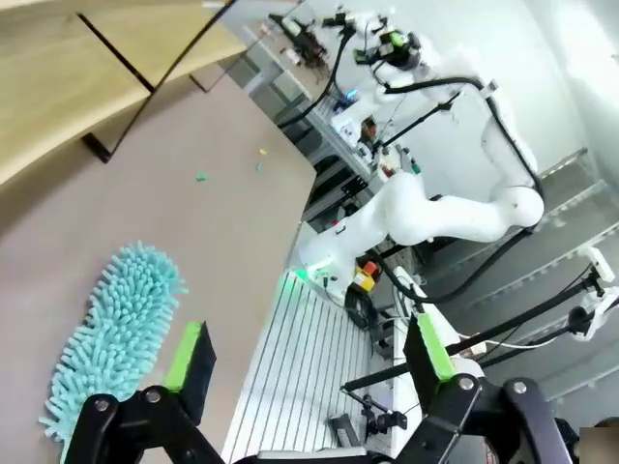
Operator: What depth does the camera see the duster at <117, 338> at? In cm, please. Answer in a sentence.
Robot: As far as I can tell, the duster at <117, 338> is 36.2 cm from the camera.
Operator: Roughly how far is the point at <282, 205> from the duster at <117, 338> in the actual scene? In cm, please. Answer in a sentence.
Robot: The distance separating the point at <282, 205> and the duster at <117, 338> is roughly 55.1 cm.
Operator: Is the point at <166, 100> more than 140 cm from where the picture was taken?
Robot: No
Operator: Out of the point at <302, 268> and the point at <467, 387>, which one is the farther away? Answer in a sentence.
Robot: Between the point at <302, 268> and the point at <467, 387>, the object deeper in the scene is the point at <302, 268>.
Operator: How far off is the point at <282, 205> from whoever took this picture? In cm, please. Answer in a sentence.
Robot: Along the camera's viewing axis, the point at <282, 205> is 85.1 cm out.
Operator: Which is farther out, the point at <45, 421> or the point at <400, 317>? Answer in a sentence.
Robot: Comparing the point at <400, 317> and the point at <45, 421>, the more distant object is the point at <400, 317>.
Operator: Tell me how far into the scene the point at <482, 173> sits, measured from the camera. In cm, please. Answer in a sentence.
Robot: The point at <482, 173> is at a depth of 355.7 cm.
